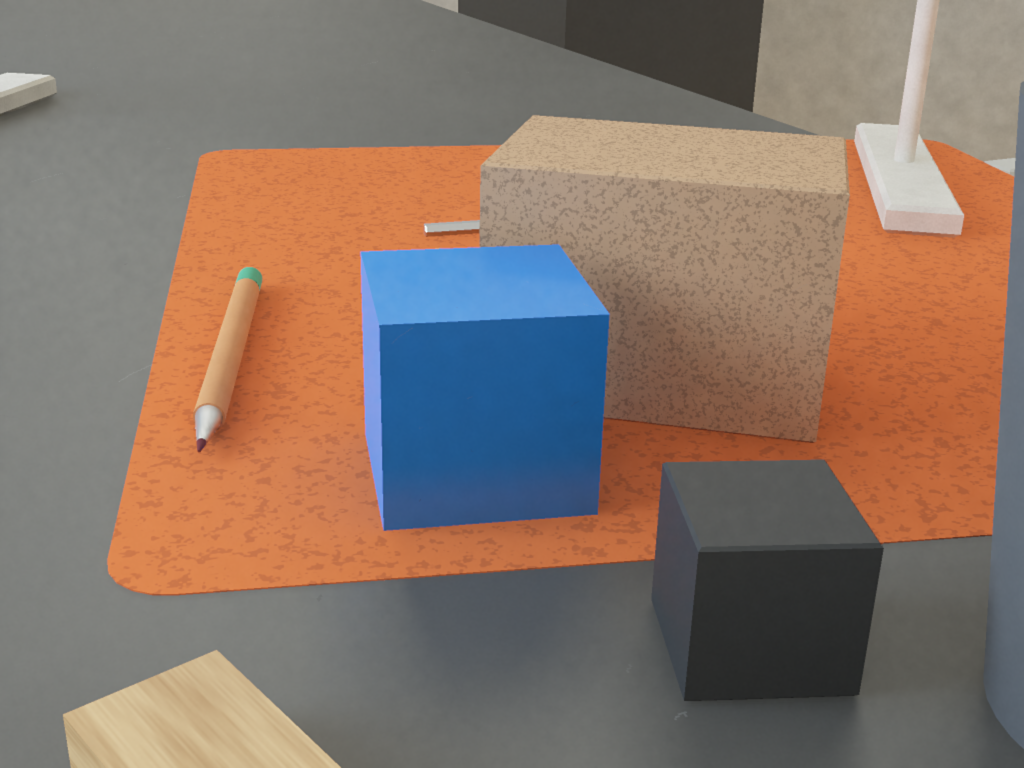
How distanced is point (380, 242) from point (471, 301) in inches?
8.23

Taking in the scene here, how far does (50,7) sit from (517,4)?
5.123ft

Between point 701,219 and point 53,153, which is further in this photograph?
point 53,153

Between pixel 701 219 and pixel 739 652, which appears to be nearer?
pixel 739 652

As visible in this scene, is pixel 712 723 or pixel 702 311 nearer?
pixel 712 723

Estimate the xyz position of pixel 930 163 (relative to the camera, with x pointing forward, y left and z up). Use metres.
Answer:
(0.566, -0.189, 0.100)

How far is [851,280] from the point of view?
1.480 feet

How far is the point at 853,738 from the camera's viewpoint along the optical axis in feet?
0.730

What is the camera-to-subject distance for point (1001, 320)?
417mm

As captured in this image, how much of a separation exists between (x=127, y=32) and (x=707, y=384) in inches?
29.27

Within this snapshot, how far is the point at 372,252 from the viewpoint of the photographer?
0.307m

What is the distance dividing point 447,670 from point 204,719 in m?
0.053

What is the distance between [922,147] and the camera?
59.5 cm

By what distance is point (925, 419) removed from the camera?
345 millimetres

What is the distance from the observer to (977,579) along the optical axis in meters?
0.271

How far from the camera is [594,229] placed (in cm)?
31.9

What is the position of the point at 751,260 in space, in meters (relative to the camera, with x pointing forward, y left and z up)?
(0.313, -0.060, 0.031)

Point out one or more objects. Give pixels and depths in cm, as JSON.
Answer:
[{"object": "cube", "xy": [763, 580], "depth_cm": 22.1}, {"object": "pen", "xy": [226, 357], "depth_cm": 35.2}]
